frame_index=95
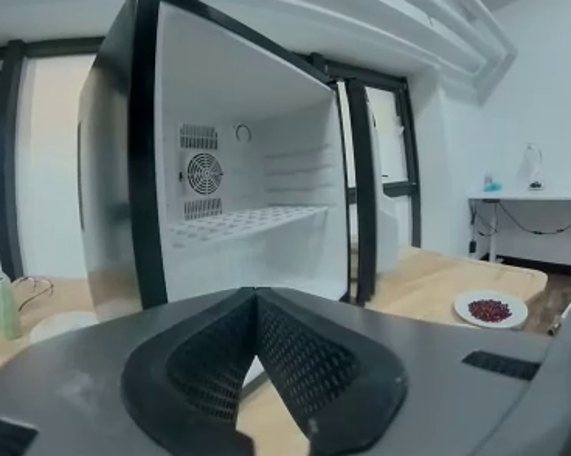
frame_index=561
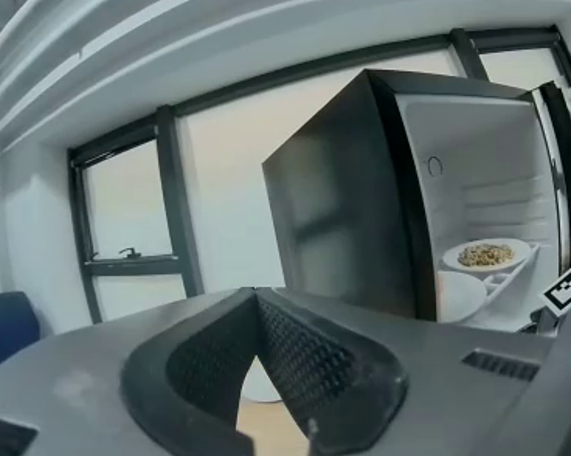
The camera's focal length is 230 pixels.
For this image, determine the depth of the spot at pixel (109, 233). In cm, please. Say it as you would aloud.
One hundred twenty-nine centimetres.
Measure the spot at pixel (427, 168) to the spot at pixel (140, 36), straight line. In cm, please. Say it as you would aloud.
One hundred twenty-two centimetres.
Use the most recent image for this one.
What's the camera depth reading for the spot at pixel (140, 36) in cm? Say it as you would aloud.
Seventy centimetres.
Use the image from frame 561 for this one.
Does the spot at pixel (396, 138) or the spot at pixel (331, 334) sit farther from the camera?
The spot at pixel (396, 138).
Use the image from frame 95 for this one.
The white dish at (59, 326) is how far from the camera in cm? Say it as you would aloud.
Thirty-five centimetres.
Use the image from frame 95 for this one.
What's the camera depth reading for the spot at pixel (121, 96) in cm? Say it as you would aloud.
Fourteen centimetres.
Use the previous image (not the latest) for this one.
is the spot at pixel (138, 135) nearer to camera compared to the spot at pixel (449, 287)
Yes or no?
Yes.
